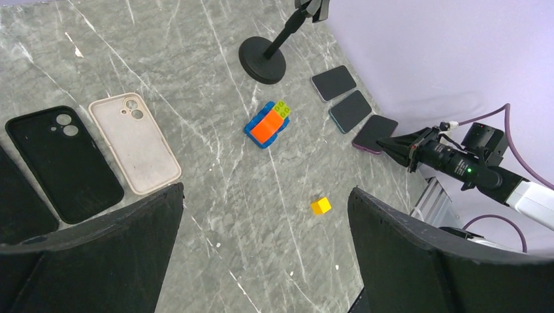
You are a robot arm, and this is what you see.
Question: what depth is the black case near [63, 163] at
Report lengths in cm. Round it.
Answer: Approx. 36 centimeters.

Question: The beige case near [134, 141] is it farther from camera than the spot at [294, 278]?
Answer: No.

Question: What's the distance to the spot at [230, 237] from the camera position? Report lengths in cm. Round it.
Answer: Approx. 45 centimeters.

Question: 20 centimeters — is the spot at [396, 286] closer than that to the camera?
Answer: Yes.

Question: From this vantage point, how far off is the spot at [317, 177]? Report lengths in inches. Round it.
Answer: Approx. 23 inches.

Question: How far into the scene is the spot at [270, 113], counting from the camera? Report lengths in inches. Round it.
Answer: Approx. 20 inches.

